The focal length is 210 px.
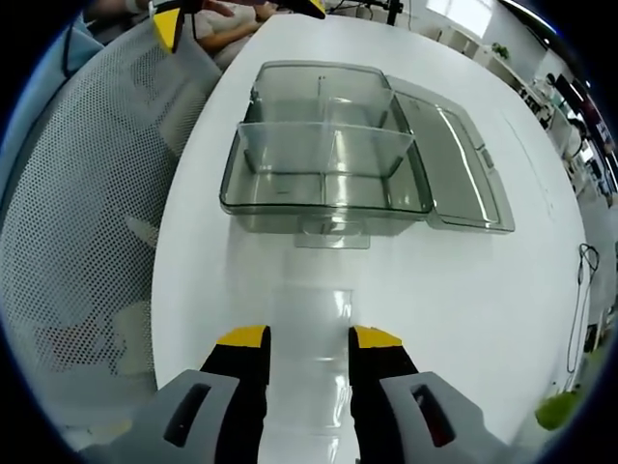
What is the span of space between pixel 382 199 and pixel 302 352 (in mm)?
123

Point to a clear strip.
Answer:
[318, 338]

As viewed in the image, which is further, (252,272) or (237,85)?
(237,85)

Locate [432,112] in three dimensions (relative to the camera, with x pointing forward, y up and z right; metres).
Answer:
(0.155, 0.128, 0.127)

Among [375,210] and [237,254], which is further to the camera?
[237,254]

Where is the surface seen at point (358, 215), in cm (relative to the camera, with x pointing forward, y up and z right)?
(9.6, 1.0, 2.4)

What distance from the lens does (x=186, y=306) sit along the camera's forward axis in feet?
0.40

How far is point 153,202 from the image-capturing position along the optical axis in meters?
0.16

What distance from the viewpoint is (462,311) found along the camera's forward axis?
12.4 centimetres

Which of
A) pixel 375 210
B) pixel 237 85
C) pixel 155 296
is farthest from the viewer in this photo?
pixel 237 85

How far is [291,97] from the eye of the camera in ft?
0.60

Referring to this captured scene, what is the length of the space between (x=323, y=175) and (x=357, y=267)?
0.242ft

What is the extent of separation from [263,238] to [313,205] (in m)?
0.06

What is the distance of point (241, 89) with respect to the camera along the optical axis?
19.3 centimetres

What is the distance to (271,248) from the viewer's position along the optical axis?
0.448 ft

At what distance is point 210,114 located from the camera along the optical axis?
0.18 meters

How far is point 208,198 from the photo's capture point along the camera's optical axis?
0.15m

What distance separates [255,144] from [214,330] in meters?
0.13
